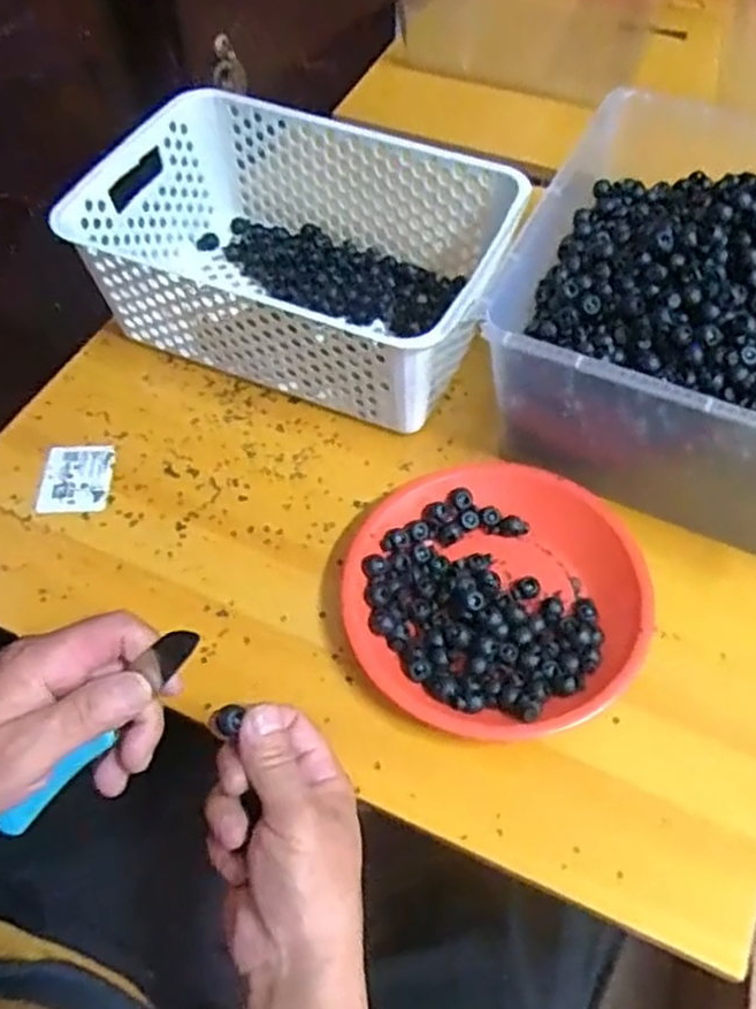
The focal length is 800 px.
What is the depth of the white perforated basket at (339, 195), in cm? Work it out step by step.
Endpoints: (53, 206), (469, 351)
Physical size: about 34.5 cm
Size in the image = sqrt((469 - 53)^2 + (351 - 206)^2) = 441 px
Distance = focal length * physical size / size in the image = 800 * 34.5 / 441 = 62.6 cm
